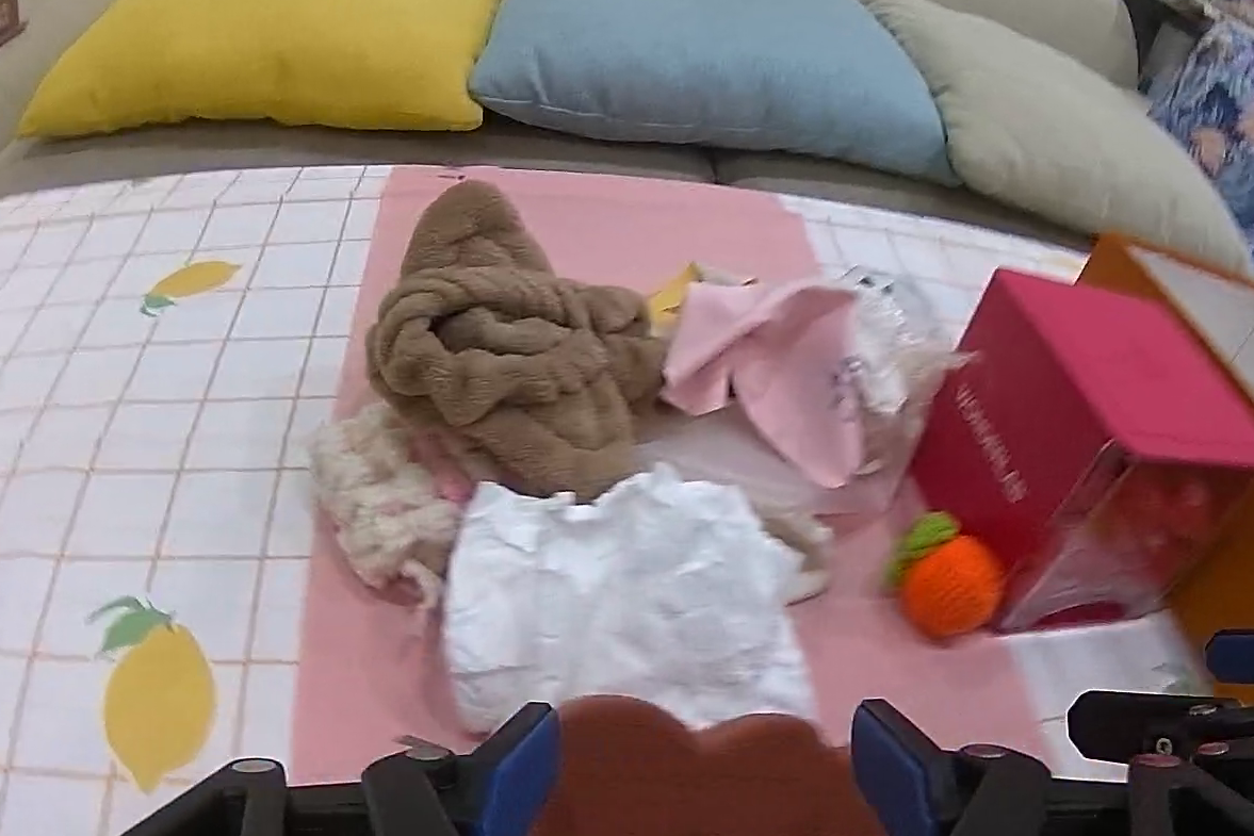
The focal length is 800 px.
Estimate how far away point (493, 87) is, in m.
0.536
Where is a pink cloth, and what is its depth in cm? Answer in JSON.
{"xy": [764, 344], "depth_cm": 36.1}
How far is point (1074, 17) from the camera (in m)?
1.170
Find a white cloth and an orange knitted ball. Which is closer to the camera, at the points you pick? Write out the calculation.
White cloth: pixel (651, 593), depth ≈ 25.5 cm
Orange knitted ball: pixel (954, 589), depth ≈ 33.0 cm
Comparison: 25.5 < 33.0
Closer: white cloth
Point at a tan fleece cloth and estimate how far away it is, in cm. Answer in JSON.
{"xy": [527, 367], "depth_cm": 27.4}
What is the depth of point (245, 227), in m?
0.427
